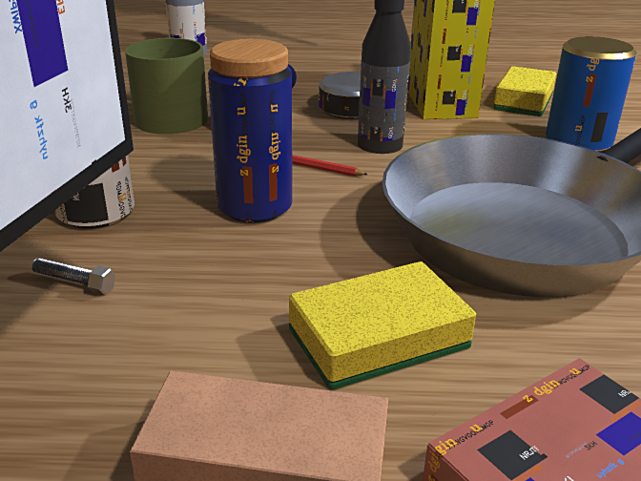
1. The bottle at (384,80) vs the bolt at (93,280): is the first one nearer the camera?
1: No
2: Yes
1
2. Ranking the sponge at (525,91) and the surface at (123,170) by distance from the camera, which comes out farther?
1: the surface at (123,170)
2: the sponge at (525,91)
2
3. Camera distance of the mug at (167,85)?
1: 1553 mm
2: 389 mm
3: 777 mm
3
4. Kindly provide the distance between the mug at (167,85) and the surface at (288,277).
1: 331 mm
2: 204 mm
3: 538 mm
1
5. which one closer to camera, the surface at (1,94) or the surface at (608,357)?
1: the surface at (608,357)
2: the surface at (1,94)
2
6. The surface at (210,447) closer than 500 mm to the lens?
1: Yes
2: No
1
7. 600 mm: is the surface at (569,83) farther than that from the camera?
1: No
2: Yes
2
